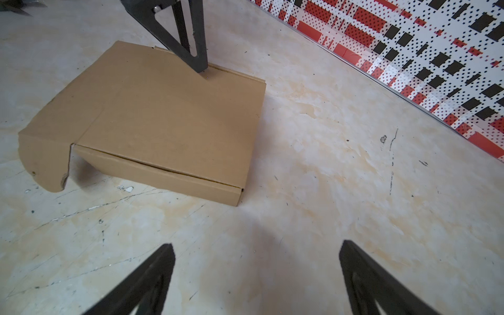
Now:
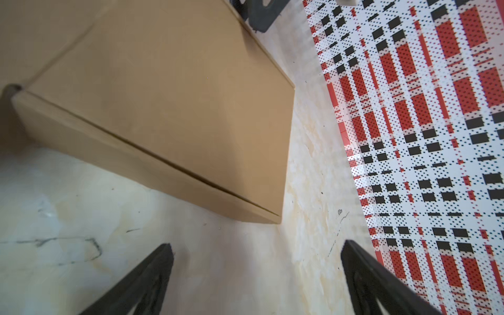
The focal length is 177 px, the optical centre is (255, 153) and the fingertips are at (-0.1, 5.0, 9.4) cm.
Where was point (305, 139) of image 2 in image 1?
[298, 108]
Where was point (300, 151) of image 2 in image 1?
[298, 125]
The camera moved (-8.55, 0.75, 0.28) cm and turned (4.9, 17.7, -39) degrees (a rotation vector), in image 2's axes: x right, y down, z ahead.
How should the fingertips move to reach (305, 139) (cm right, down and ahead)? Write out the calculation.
Match in image 1: (298, 108)
Lens distortion: small
With the camera's turn undone = (298, 108) rotated by (-4.9, -17.7, 39) degrees = (259, 142)
Disparity in x = 259 - 305 = -46 px
Pixels from centre = 259 - 255 = 4 px
Depth = (focal length * move right - pixels from centre * move ahead) / disparity = (177 * (-8.55) - 4 * 0.28) / (-46) = (-1513.35 - 1.12) / (-46) = -1514.47 / (-46) = 32.9 cm
Right of the camera = (x - centre x) * depth / focal length = (305 - 255) * 32.9 / 177 = 9.3 cm
Down from the camera = (y - centre y) * depth / focal length = (139 - 153) * 32.9 / 177 = -2.6 cm
Offset = (right, down, depth) - fingertips = (9.3, -2.6, 32.9) - (-0.1, 5.0, 9.4) = (9.4, -7.6, 23.5) cm
Between the fingers? no
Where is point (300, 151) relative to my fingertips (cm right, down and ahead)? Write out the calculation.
Match in image 1: (298, 125)
Lens distortion: small
With the camera's turn undone = (298, 125) rotated by (-4.9, -17.7, 39) degrees = (249, 154)
Disparity in x = 249 - 300 = -51 px
Pixels from centre = 249 - 255 = -6 px
Depth = (focal length * move right - pixels from centre * move ahead) / disparity = (177 * (-8.55) - (-6) * 0.28) / (-51) = (-1513.35 - (-1.68)) / (-51) = -1511.67 / (-51) = 29.6 cm
Right of the camera = (x - centre x) * depth / focal length = (300 - 255) * 29.6 / 177 = 7.5 cm
Down from the camera = (y - centre y) * depth / focal length = (151 - 153) * 29.6 / 177 = -0.3 cm
Offset = (right, down, depth) - fingertips = (7.5, -0.3, 29.6) - (-0.1, 5.0, 9.4) = (7.6, -5.3, 20.2) cm
Between the fingers? no
